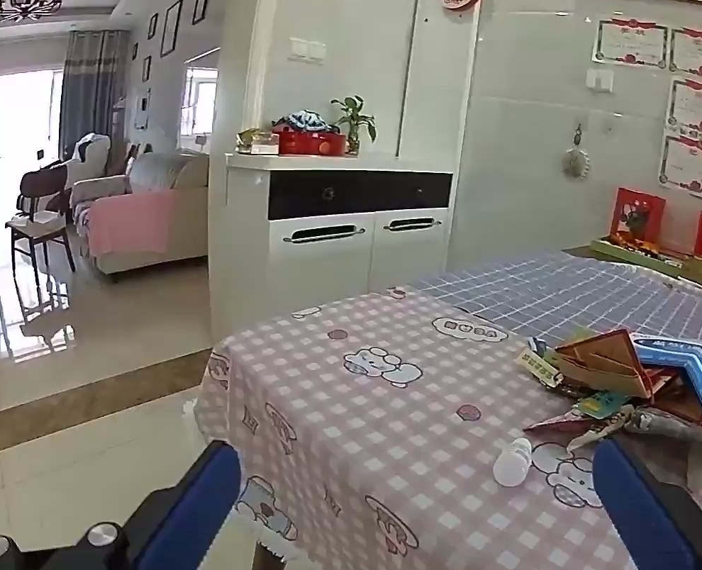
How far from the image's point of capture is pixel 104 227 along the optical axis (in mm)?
2453

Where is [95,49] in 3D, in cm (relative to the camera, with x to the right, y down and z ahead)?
(-345.0, -309.3, 438.7)

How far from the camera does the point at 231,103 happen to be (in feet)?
4.942

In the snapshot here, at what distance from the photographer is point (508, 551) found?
8.68 inches

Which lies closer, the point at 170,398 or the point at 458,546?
the point at 458,546

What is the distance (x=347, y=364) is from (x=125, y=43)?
6.127 meters

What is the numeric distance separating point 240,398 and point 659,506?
1.398ft

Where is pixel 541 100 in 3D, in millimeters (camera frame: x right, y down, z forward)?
(705, -731, 1467)

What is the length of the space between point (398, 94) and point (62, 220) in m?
2.482

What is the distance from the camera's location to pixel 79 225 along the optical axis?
291.5 centimetres

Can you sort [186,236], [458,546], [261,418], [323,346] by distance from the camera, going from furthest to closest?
[186,236] > [323,346] > [261,418] > [458,546]

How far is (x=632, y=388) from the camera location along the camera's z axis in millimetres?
310

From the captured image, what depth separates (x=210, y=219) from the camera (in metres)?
1.744

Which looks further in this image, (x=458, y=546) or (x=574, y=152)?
(x=574, y=152)

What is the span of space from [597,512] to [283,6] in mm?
1721

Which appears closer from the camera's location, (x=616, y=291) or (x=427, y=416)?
(x=427, y=416)

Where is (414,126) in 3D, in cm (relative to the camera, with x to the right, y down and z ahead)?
(27.4, -73.5, 191.4)

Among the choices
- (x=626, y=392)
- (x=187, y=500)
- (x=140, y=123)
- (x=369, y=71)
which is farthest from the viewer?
(x=140, y=123)

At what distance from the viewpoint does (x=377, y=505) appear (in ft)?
0.890

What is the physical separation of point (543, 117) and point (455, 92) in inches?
16.59

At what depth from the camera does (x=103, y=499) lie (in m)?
1.013

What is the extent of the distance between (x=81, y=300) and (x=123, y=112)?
11.421 ft

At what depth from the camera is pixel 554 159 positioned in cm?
147.2
